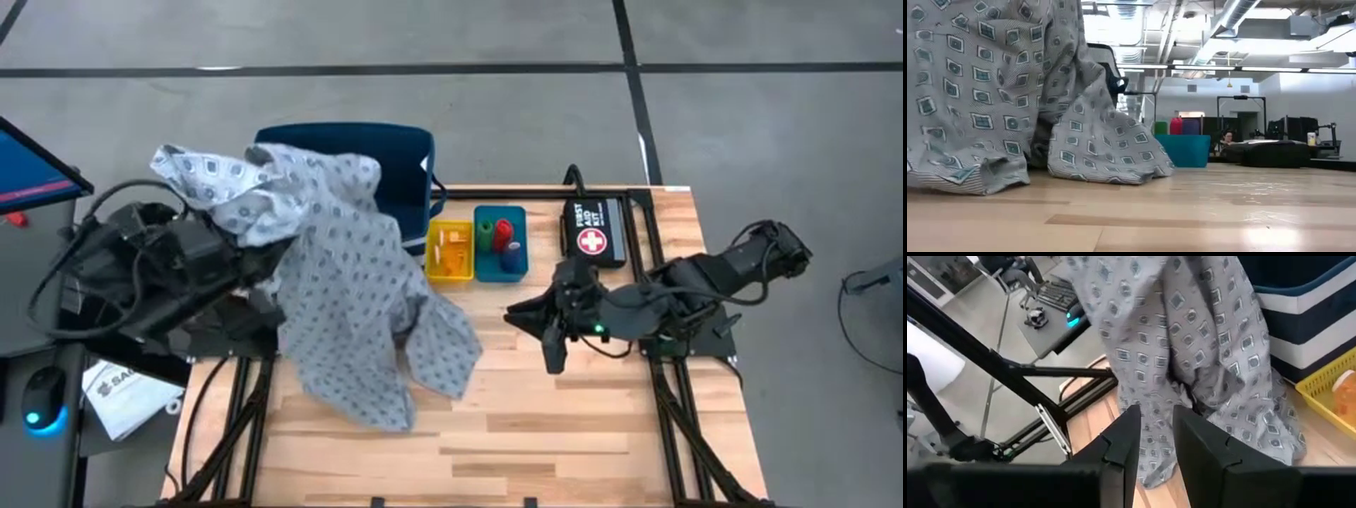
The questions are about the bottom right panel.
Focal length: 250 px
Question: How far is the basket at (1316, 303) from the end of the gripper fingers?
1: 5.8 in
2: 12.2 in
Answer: 2

